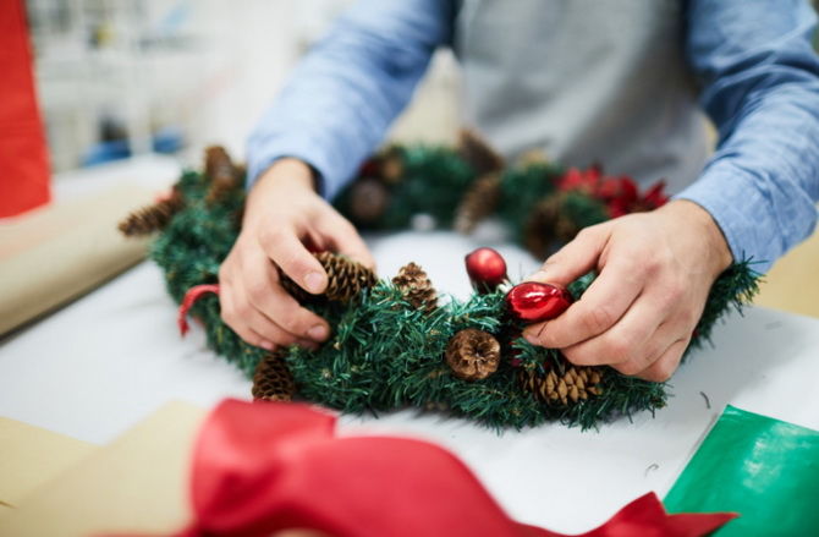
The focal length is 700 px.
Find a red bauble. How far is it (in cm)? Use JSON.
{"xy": [537, 301], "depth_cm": 40.5}
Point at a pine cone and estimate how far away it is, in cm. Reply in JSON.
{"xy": [337, 279], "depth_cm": 44.1}
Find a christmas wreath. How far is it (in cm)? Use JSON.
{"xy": [408, 305], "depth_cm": 42.8}
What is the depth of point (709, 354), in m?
0.501
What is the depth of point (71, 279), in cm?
61.8
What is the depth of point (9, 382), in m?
0.500
